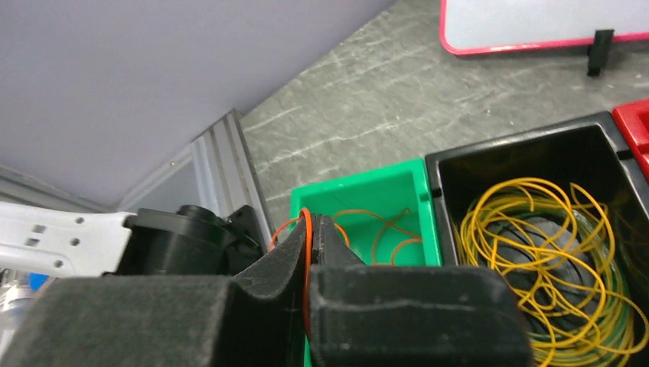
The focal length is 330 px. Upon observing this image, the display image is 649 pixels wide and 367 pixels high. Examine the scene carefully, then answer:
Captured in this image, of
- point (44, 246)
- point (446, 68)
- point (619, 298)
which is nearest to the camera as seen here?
point (619, 298)

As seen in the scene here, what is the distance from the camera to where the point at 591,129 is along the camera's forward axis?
0.699 feet

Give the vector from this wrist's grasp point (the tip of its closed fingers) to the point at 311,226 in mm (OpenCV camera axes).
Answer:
(-1, -2, -22)

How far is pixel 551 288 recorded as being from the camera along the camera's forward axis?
22.3cm

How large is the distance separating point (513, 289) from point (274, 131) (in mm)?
354

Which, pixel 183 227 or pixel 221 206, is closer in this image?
pixel 183 227

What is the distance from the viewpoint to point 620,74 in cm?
29.6

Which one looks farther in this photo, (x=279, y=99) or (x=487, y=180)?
(x=279, y=99)

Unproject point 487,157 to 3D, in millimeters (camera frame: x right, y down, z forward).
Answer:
(116, -18, 243)

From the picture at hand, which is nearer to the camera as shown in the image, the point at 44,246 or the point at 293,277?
the point at 293,277

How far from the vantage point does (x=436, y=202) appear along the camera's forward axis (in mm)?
236

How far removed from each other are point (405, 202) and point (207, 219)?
0.17m

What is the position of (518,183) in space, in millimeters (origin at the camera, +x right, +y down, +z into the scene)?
(131, 1, 230)

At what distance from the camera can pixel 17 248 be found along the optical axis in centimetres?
24.2

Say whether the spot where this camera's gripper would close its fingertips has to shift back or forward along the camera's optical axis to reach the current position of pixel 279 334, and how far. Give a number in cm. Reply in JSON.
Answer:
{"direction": "back", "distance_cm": 9.6}

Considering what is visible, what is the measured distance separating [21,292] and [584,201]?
72.9cm

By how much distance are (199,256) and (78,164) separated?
39.0cm

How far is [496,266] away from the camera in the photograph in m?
0.26

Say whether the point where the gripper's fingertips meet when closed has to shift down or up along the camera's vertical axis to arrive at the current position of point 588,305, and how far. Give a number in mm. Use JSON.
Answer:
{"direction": "down", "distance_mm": 67}

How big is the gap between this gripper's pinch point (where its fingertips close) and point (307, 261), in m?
0.06

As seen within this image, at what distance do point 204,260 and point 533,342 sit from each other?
23.9 centimetres

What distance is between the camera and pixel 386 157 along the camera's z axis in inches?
14.61

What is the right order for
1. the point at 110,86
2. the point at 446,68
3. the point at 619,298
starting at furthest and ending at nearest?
1. the point at 110,86
2. the point at 446,68
3. the point at 619,298

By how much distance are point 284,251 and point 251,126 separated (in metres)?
0.44

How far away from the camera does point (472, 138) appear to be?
334mm

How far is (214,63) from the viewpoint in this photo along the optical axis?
1.571ft

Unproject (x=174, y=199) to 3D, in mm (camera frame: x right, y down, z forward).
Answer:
(-241, 28, 510)
